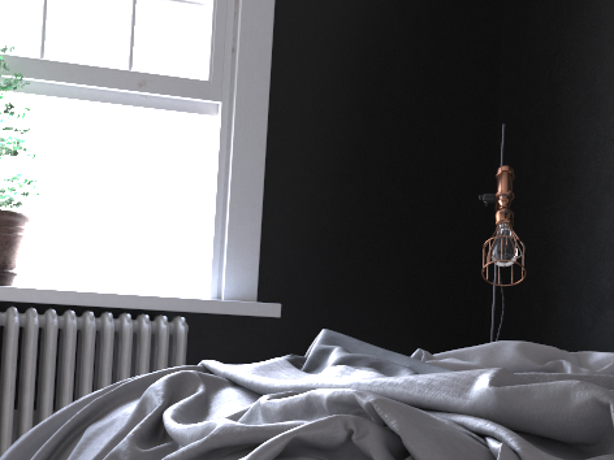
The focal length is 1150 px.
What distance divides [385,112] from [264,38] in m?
0.81

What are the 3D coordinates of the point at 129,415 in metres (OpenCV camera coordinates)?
(-0.43, 0.45, 2.74)

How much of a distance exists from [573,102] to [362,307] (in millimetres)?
1497

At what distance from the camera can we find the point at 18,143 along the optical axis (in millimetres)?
5458

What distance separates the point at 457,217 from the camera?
20.9ft

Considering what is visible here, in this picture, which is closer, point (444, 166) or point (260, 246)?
point (260, 246)

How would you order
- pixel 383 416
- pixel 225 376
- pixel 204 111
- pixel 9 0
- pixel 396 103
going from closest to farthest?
pixel 383 416 < pixel 225 376 < pixel 9 0 < pixel 204 111 < pixel 396 103

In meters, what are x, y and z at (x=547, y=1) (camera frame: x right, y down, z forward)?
(1.25, -1.18, 6.14)

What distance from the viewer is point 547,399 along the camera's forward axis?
181cm

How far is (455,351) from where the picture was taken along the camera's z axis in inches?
131

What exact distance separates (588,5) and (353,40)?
1.21 meters

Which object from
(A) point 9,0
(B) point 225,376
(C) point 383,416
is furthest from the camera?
(A) point 9,0

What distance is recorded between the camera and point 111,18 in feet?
18.5

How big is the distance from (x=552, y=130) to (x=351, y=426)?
445cm

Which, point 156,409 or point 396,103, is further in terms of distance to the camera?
point 396,103

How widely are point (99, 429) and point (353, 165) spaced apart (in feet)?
11.8

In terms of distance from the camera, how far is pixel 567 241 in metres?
5.75

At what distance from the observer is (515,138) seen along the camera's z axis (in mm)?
6296

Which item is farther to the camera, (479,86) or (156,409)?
(479,86)

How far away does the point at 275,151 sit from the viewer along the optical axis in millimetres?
6004

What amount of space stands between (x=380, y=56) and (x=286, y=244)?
1.15 metres

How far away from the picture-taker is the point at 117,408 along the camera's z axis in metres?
2.86

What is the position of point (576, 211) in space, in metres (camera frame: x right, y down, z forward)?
(1.32, -0.09, 5.70)
